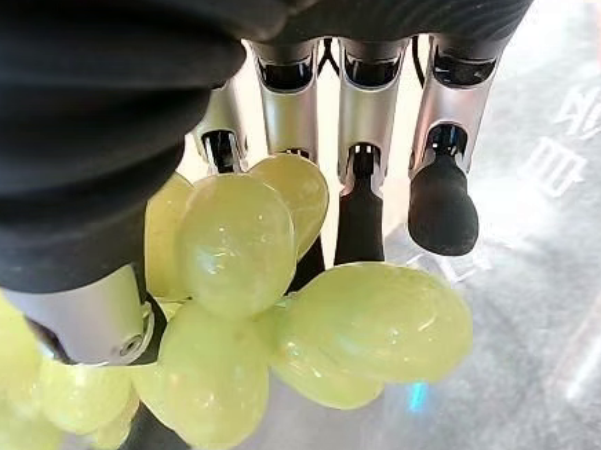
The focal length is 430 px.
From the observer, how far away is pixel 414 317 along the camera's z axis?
82 mm

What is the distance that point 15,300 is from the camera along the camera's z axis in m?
0.068

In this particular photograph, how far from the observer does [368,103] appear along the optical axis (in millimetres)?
142

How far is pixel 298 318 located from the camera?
0.090 meters

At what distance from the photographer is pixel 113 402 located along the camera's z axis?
11.0cm

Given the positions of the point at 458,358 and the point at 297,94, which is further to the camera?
the point at 297,94

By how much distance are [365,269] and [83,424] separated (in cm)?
8.3

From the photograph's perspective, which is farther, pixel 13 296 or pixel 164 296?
pixel 164 296

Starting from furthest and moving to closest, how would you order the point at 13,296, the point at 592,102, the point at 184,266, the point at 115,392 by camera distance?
the point at 592,102, the point at 115,392, the point at 184,266, the point at 13,296

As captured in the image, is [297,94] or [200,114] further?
[297,94]

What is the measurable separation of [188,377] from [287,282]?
0.091 ft

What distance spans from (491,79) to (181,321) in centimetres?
9.8

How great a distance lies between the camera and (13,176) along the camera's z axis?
0.048 m

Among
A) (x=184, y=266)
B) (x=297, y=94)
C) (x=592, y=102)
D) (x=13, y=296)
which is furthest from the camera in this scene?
(x=592, y=102)

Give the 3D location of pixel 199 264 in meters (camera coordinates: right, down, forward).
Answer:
(-0.020, 0.008, 0.086)

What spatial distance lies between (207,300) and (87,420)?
2.14 inches

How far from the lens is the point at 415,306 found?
3.27 inches

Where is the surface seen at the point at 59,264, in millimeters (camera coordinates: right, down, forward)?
(-33, 6, 62)

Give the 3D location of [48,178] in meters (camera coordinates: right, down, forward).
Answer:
(-0.028, -0.005, 0.051)

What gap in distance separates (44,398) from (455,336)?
105mm

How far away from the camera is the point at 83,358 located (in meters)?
0.082

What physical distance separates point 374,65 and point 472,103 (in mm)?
30

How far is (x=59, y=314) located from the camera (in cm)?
7.1
